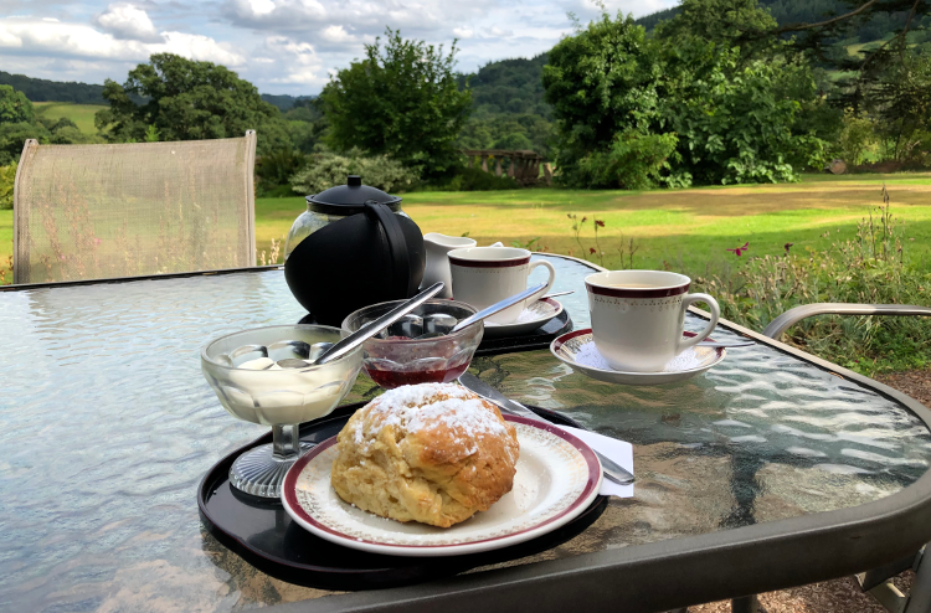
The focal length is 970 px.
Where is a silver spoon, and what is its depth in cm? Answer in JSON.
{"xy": [366, 330], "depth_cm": 62.8}
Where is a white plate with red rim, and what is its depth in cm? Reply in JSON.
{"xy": [503, 525], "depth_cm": 47.7}
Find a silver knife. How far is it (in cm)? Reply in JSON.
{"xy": [530, 415], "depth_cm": 64.6}
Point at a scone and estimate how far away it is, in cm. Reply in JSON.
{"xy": [425, 456], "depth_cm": 48.4}
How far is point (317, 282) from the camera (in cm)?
83.8
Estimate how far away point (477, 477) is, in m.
0.480
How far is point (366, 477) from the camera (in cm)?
49.4
